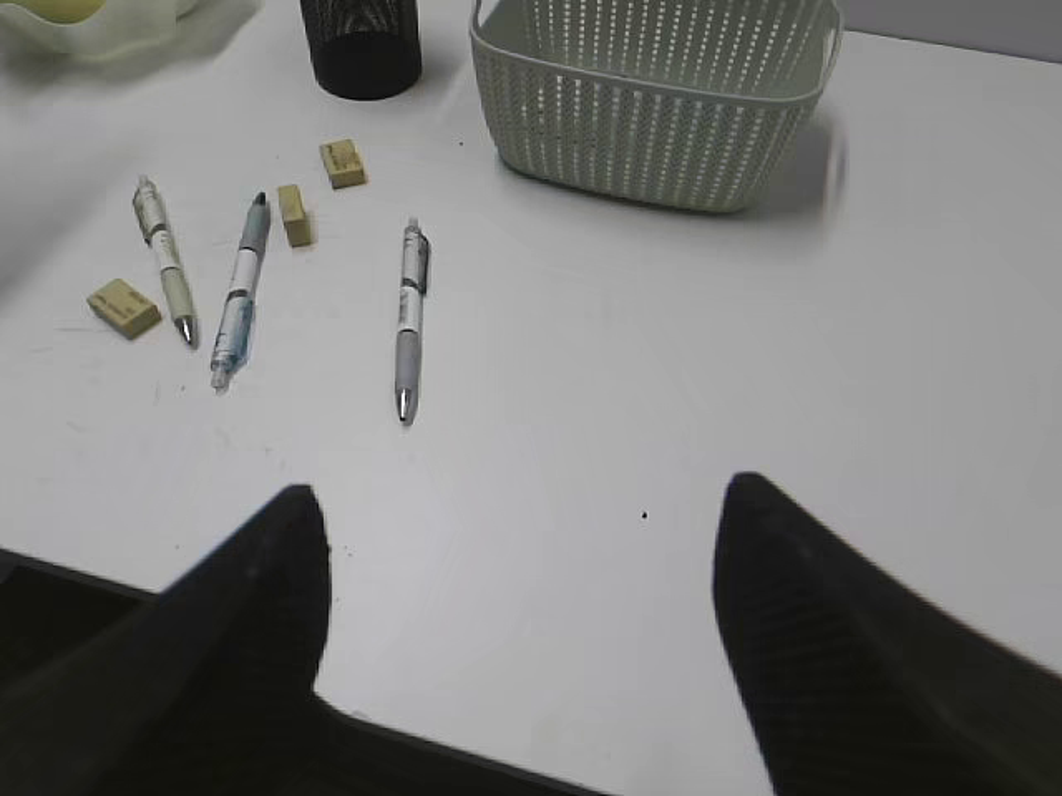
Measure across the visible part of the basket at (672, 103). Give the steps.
Actual size ≈ 18.7 cm
Edge pixels: (483, 106), (813, 106)
Size in pixels = 813 - 483 = 330 px
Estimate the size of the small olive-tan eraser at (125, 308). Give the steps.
Actual size ≈ 3.5 cm
Edge pixels: (100, 288), (149, 328)
Size in pixels = √((149 - 100)² + (328 - 288)²) = 63 px
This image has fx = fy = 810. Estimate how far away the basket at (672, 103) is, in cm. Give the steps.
Distance from the camera = focal length · actual size / size in pixels = 810 · 18.7 / 330 = 45.9 cm
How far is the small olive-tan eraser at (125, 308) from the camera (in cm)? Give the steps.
Distance from the camera = focal length · actual size / size in pixels = 810 · 3.5 / 63 = 45.0 cm
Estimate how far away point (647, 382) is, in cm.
41.9
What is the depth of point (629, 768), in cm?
30.6
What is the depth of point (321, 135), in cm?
54.7
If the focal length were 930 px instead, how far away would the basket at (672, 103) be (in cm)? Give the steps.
Distance from the camera = focal length · actual size / size in pixels = 930 · 18.7 / 330 = 52.7 cm
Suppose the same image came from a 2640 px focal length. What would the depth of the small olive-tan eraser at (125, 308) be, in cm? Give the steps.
Distance from the camera = focal length · actual size / size in pixels = 2640 · 3.5 / 63 = 146.7 cm
